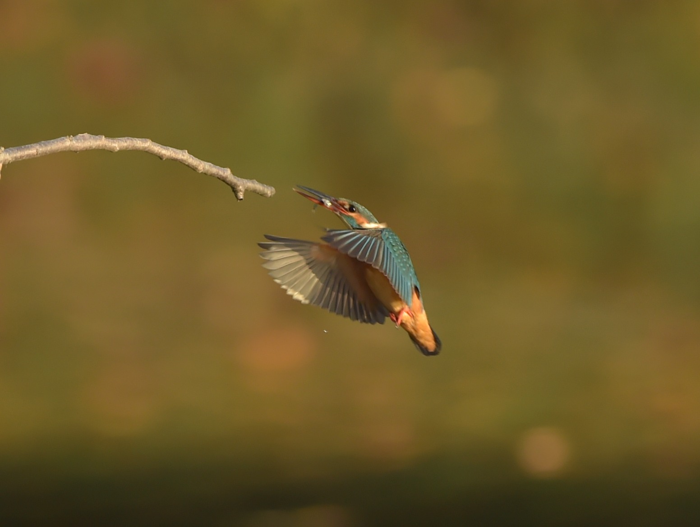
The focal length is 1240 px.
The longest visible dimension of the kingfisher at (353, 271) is 14.8 cm.
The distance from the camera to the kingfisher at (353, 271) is 90.8 cm.
